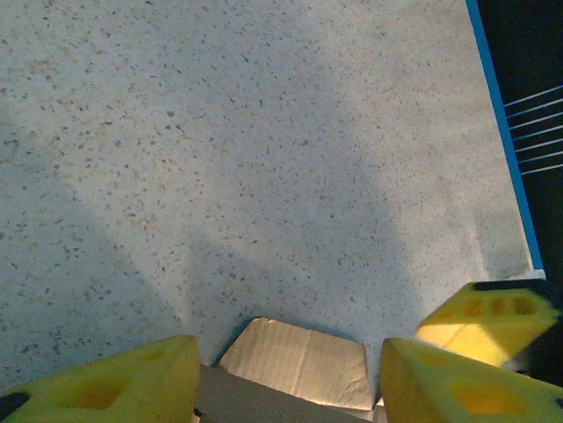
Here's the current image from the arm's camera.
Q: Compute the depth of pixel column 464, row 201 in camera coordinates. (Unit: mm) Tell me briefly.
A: The camera is separated from pixel column 464, row 201 by 449 mm.
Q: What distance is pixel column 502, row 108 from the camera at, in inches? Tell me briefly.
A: Measured from the camera, pixel column 502, row 108 is 23.4 in away.
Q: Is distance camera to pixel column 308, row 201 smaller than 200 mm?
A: no
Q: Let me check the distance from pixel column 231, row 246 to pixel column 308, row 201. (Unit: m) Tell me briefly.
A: Pixel column 231, row 246 and pixel column 308, row 201 are 0.077 m apart.
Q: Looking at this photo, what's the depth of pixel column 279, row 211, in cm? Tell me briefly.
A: Along the camera's viewing axis, pixel column 279, row 211 is 27.0 cm out.
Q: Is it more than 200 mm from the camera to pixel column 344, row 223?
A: yes
